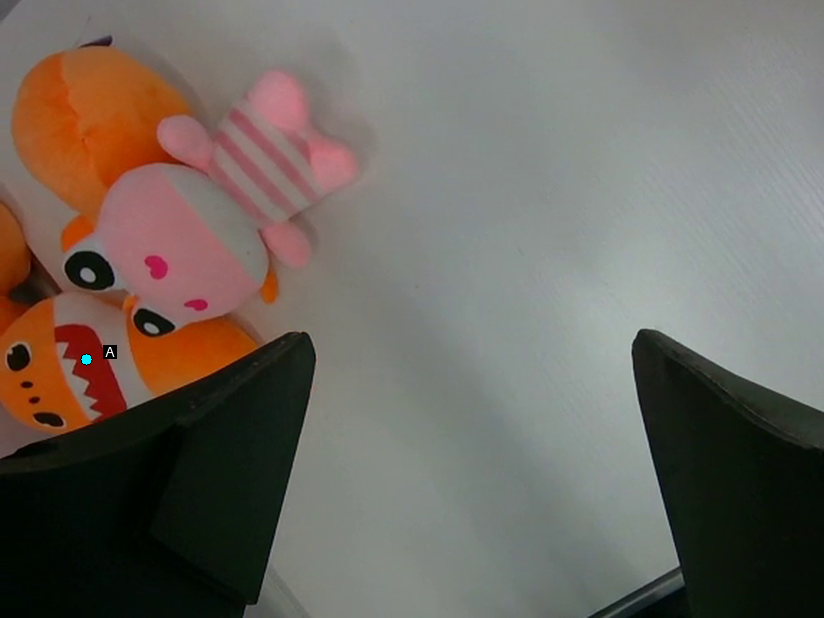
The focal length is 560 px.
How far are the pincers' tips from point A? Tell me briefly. That's about 38.3 cm.
